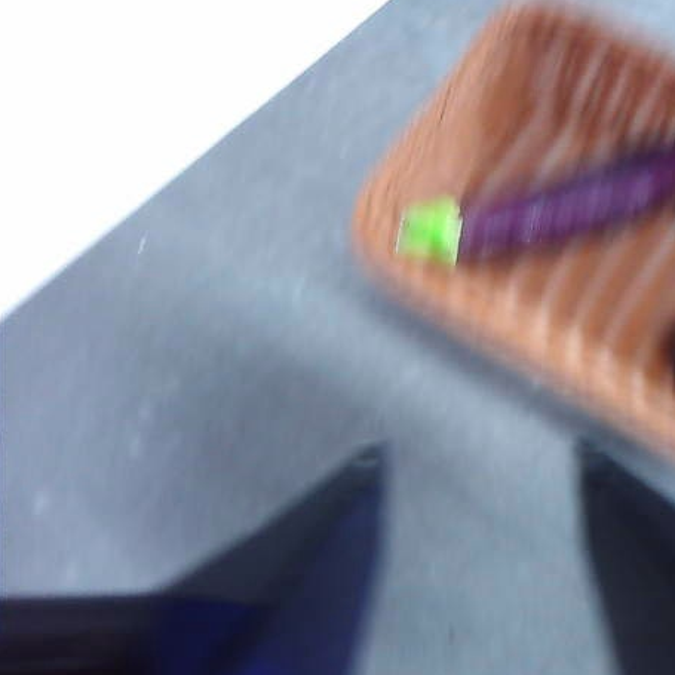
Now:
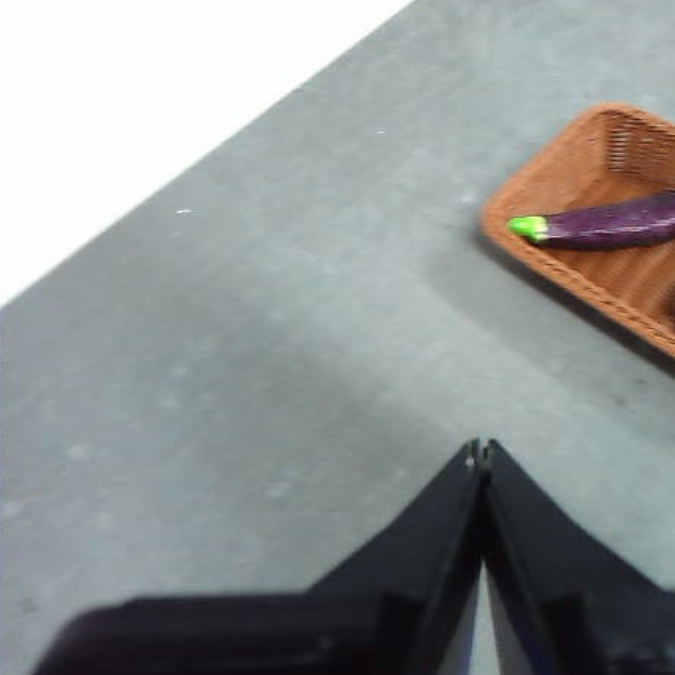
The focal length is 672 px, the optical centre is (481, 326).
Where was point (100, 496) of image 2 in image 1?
[64, 556]
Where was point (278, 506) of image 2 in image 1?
hidden
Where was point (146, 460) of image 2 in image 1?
[111, 515]
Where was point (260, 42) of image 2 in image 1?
[211, 66]
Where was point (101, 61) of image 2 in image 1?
[43, 97]
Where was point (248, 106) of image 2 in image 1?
[204, 132]
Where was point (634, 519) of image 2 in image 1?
hidden
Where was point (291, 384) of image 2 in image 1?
[261, 425]
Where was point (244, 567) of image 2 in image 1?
hidden
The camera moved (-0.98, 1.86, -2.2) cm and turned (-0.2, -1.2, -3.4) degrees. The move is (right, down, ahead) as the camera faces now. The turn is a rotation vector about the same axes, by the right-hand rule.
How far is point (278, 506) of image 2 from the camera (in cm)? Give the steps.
Match in image 1: hidden, so can't triangulate
Depth: about 52.6 cm
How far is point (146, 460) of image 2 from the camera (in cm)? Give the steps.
Match in image 1: (111, 515)
Lens distortion: small
With the camera's turn undone = (111, 515) rotated by (0.2, 1.2, 3.4) degrees = (119, 489)
Parallax in y = 489 - 460 = 29 px
Pixels from centre = 489 - 326 = 163 px
Depth = (focal length * move down - pixels from centre * move ahead) / parallax = (672 * 1.86 - 163 * (-2.2)) / 29 = (1249.92 - (-358.6)) / 29 = 1608.52 / 29 = 55.5 cm
